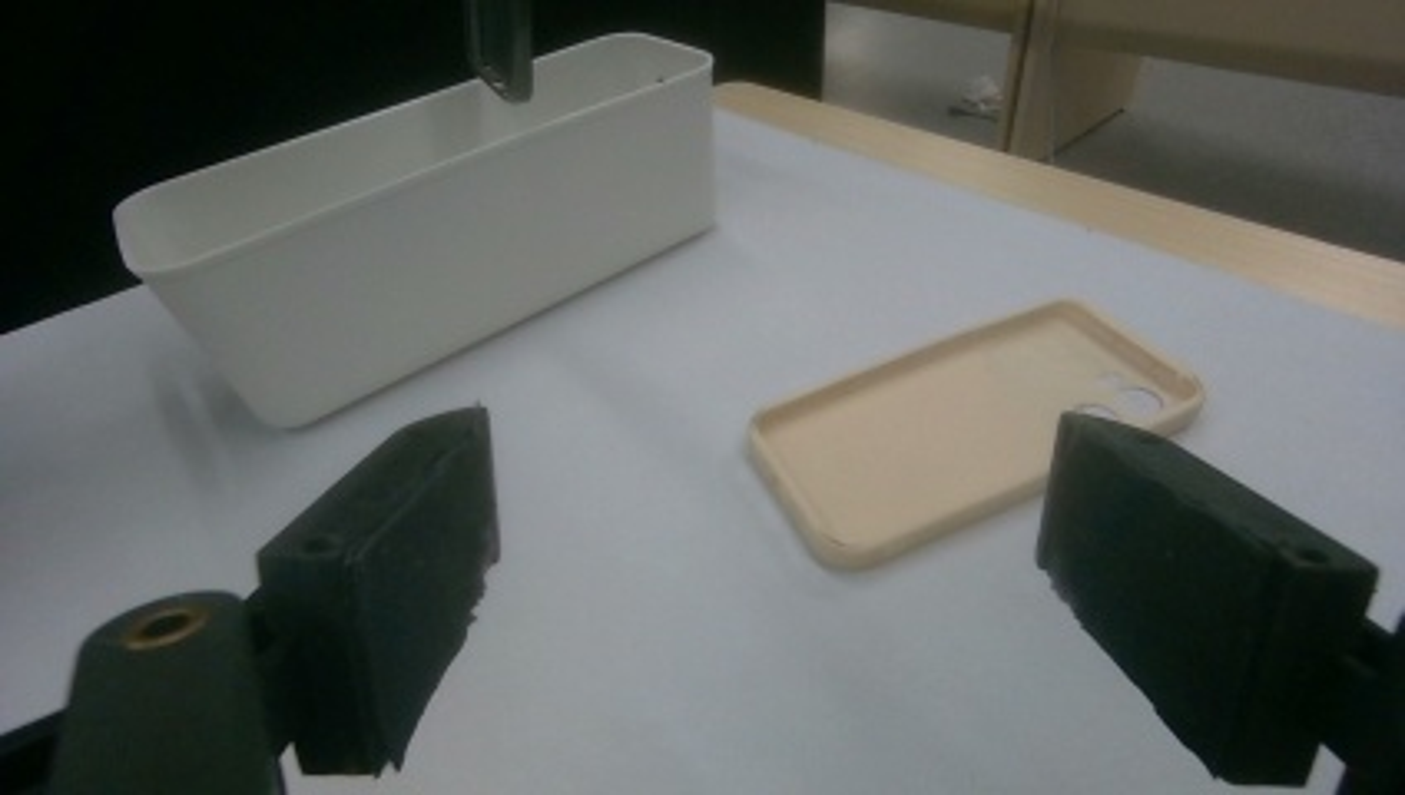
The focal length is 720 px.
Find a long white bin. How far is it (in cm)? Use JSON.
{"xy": [339, 256], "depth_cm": 29.9}
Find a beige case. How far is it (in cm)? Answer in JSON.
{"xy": [909, 448], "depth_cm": 28.4}
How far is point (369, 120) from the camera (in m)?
0.365
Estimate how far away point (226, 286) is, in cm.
27.8
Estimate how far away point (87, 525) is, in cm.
30.2
